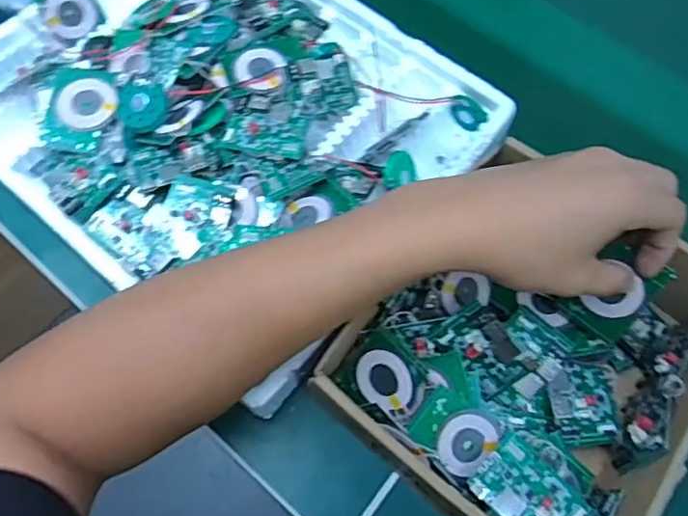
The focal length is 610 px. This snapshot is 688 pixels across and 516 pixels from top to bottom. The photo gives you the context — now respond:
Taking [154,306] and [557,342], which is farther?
[557,342]

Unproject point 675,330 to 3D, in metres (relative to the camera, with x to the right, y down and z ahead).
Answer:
(0.229, 0.048, 0.423)

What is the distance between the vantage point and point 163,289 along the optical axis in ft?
1.058

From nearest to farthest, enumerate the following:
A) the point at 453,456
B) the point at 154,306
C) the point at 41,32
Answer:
the point at 154,306
the point at 453,456
the point at 41,32

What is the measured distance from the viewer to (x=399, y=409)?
37.2cm

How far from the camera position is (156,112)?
40.6 cm

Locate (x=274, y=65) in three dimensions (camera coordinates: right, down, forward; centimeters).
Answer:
(-5.1, -14.2, 43.1)

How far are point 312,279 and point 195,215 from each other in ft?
0.375

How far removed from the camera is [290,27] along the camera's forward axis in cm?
45.4

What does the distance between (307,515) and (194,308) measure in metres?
0.151

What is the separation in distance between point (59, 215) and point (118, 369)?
5.12 inches

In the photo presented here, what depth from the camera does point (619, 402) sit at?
1.349 feet

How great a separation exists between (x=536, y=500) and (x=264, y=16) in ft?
1.248

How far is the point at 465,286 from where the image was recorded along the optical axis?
40.6 centimetres

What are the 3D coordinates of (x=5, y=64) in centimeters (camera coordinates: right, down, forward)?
(-25.7, -14.8, 45.0)

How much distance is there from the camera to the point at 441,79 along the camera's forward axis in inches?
17.43

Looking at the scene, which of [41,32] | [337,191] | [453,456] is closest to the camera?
[453,456]

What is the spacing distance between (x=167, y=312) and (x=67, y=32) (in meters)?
0.285

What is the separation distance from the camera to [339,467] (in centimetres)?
38.8

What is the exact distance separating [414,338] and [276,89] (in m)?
0.197

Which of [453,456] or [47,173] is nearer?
[453,456]

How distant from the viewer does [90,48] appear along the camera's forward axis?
17.92 inches

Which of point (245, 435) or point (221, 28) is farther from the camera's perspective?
point (221, 28)
